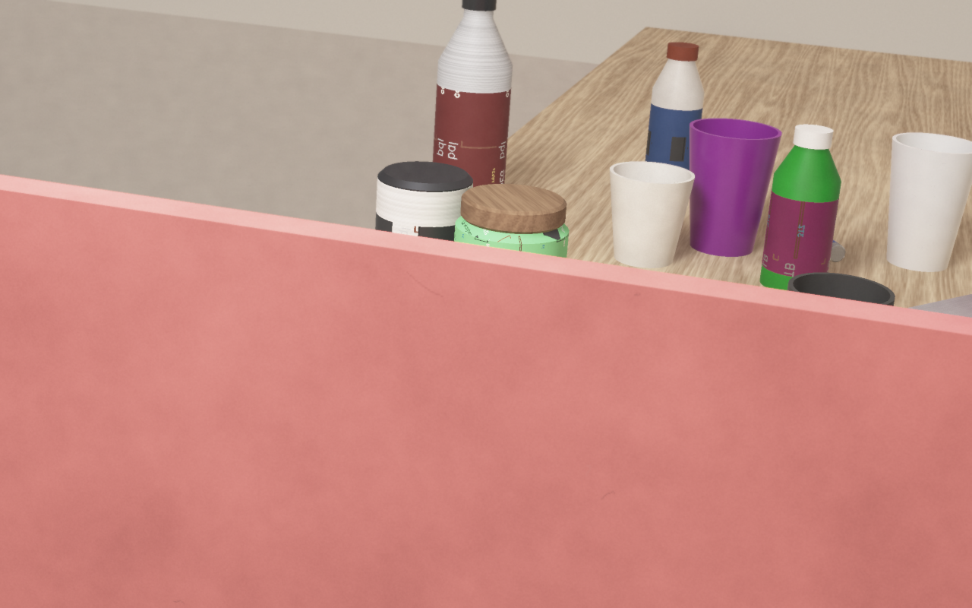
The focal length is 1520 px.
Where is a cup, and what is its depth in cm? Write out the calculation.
Pixel: (729, 183)
Edges: (735, 119), (735, 256)
Apparent span = 256 - 119 = 137 px
Physical span ~ 12.4 cm
Distance from the camera = focal length * physical span / apparent span = 1520 * 12.4 / 137 = 137.6 cm
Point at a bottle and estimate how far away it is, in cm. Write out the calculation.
Pixel: (802, 210)
Edges: (770, 203), (836, 212)
Apparent span = sqrt((836 - 770)**2 + (212 - 203)**2) = 67 px
Physical span ~ 5.3 cm
Distance from the camera = focal length * physical span / apparent span = 1520 * 5.3 / 67 = 120.2 cm
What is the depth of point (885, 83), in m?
2.13
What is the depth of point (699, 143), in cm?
128.9
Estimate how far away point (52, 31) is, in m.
5.59
